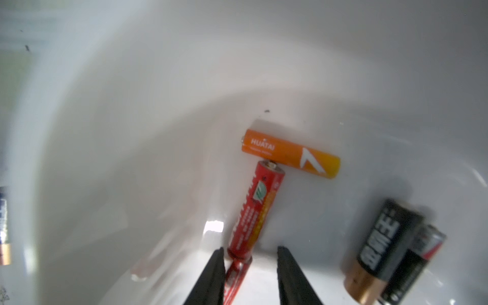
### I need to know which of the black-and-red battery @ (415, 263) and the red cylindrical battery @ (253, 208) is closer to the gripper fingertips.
red cylindrical battery

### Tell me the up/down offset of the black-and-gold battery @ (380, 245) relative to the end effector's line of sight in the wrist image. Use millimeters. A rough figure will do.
15 up

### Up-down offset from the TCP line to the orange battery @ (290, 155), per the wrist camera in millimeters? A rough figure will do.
52 up

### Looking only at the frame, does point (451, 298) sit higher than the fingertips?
no

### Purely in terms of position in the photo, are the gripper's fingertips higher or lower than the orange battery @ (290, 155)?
lower

